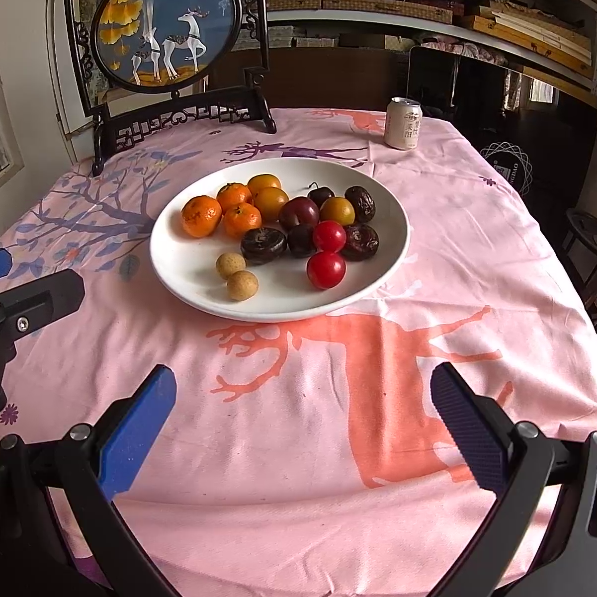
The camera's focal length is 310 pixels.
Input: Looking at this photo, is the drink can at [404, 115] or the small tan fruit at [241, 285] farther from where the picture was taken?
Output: drink can
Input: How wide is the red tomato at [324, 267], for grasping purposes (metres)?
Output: 0.032
